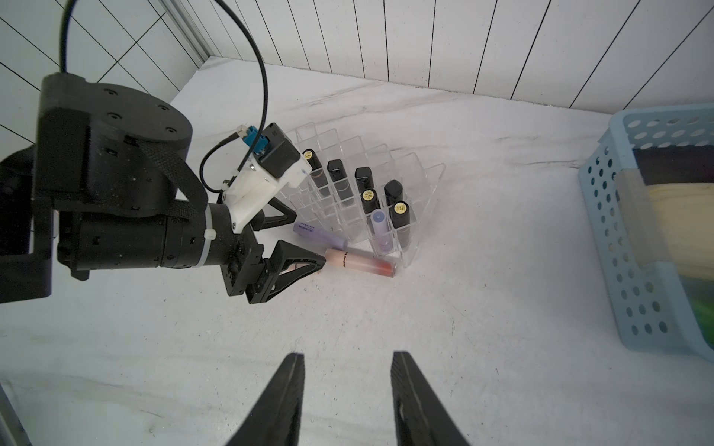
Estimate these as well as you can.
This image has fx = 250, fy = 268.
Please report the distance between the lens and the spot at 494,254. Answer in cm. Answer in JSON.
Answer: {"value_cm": 29.7}
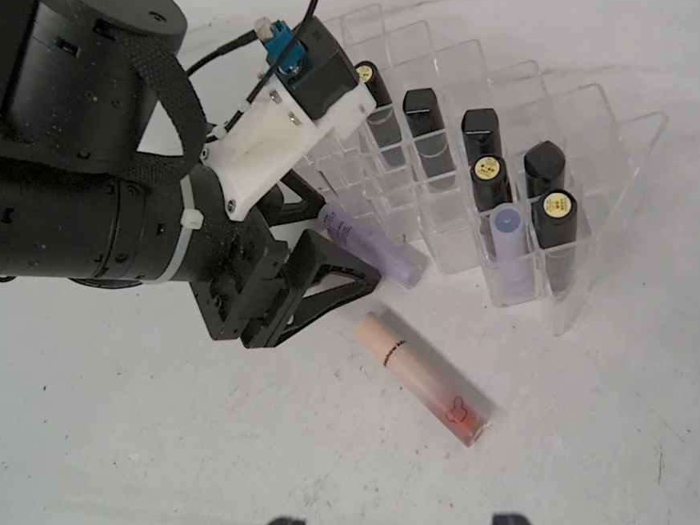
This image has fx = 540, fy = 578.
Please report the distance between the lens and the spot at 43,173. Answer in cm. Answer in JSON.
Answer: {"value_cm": 19.9}
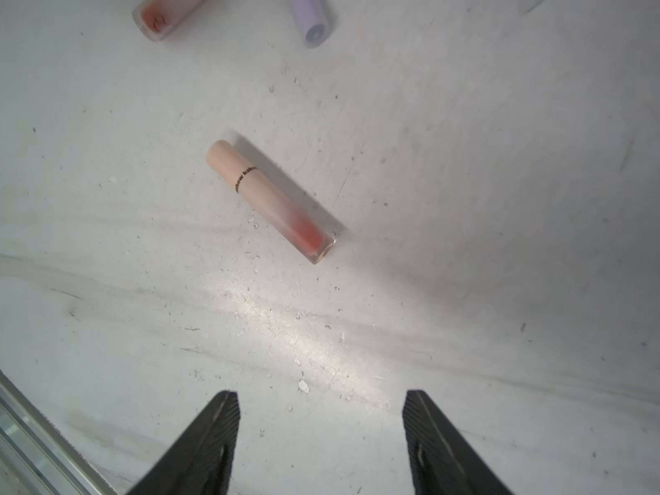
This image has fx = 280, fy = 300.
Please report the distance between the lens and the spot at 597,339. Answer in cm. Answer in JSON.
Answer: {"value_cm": 13.8}
